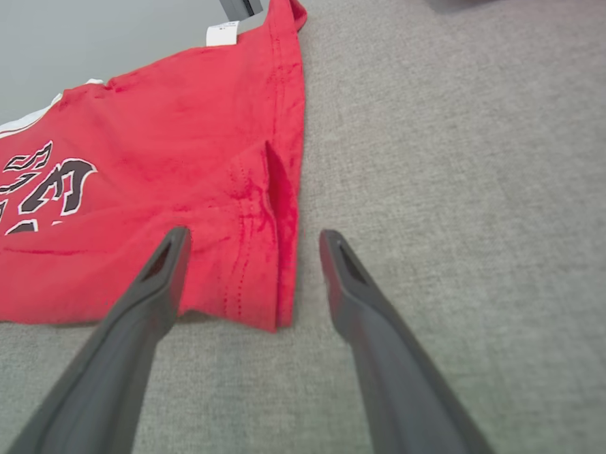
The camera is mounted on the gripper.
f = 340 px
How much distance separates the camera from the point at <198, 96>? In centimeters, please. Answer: Roughly 22.3 cm
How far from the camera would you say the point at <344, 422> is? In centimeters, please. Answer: Roughly 10.6 cm
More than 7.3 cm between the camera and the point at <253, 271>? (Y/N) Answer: Y
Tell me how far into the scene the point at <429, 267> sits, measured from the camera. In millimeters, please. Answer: Roughly 122 mm
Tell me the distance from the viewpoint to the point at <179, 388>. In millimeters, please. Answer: Roughly 123 mm
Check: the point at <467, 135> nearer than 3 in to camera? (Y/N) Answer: N
